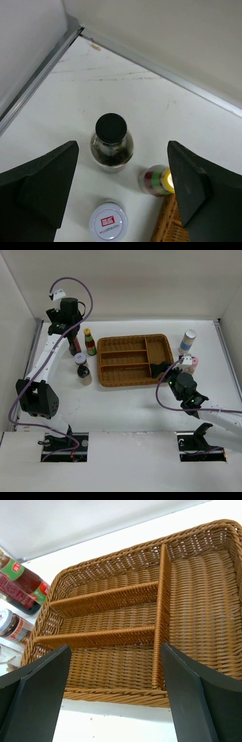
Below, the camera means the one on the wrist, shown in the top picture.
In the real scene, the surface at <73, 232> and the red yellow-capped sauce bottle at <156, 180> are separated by 227 mm, point to point.
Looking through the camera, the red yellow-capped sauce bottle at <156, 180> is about 269 mm away.
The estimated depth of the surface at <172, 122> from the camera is 459 mm.
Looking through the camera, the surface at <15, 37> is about 430 mm away.
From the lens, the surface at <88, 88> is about 476 mm away.
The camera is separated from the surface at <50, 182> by 100 mm.
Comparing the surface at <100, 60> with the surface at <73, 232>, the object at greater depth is the surface at <100, 60>.
